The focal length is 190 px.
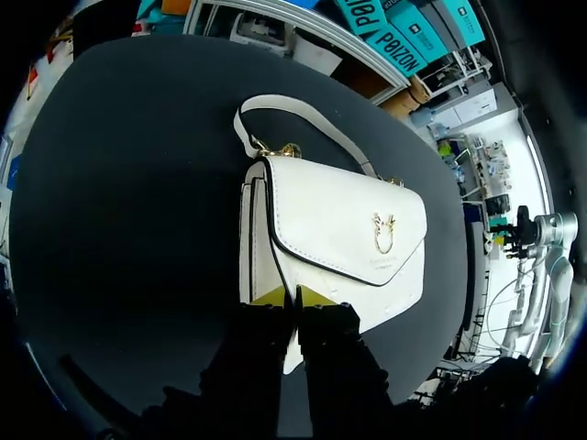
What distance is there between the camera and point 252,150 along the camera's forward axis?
5.96 inches

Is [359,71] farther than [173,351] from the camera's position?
Yes

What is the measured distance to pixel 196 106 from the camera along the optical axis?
142mm

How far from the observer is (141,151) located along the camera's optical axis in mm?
113

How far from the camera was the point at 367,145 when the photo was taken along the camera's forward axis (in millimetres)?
259

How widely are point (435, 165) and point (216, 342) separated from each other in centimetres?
63.4

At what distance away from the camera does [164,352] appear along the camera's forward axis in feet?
0.314

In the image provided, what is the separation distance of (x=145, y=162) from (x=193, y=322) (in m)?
0.127

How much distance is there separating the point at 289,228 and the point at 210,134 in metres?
0.113

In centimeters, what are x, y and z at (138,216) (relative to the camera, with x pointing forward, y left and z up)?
(10.8, 11.2, 0.1)

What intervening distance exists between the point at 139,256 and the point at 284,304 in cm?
10.7

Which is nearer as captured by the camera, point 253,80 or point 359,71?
point 253,80

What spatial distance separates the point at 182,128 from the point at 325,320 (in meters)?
0.172

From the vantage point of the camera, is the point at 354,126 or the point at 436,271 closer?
the point at 354,126

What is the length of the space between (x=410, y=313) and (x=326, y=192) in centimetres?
28.5

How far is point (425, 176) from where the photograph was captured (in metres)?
0.372

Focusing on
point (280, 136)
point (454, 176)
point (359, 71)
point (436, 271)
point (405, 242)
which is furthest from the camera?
point (359, 71)

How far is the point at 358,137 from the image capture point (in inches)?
9.89

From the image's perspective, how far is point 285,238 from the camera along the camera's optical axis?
0.100 m

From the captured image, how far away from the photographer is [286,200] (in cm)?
10.3

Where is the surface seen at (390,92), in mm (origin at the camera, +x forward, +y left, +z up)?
(752, -500, 649)

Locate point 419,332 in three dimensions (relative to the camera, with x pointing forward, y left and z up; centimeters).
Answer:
(27.1, -24.8, -22.4)

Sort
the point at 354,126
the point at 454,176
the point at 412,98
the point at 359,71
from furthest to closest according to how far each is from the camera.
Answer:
the point at 359,71 > the point at 412,98 > the point at 454,176 > the point at 354,126
